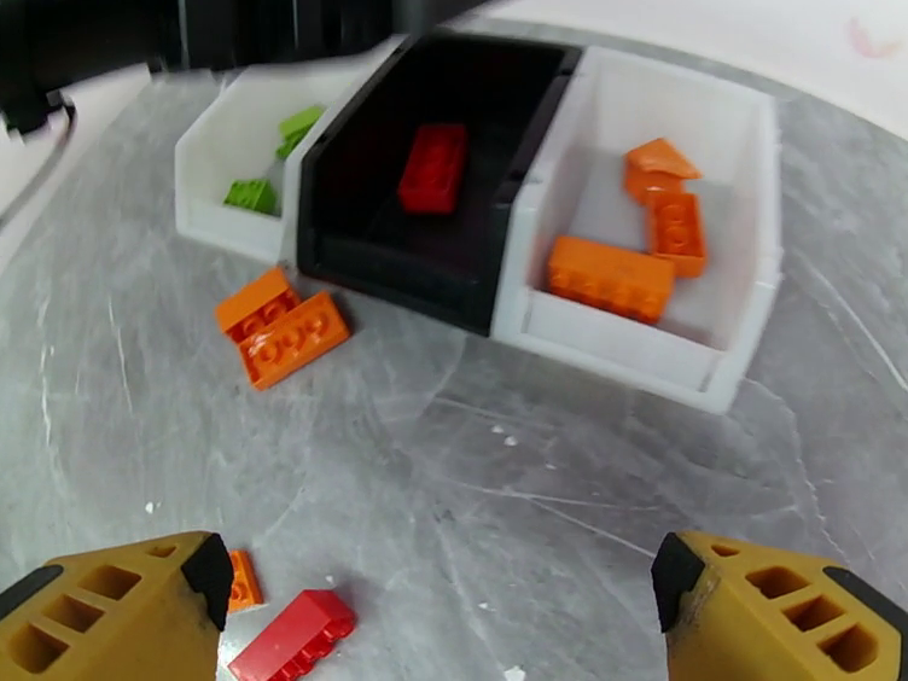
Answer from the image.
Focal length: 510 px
(1) Suppose a toy car drives from the white container at x=624, y=100 straight to the photo's right side. Does it have to cross the middle of the photo?
A. yes
B. no
Solution: B
(2) Which way, right or left in the camera's view, would the orange brick at x=621, y=281 move if kicked on the side turned away from the red lego at x=436, y=162?
A. left
B. right
Solution: A
(3) Cropping steadily from the right border, which object starts losing pixels first: the orange brick at x=621, y=281 or the red lego at x=436, y=162?
A. the red lego
B. the orange brick
Solution: B
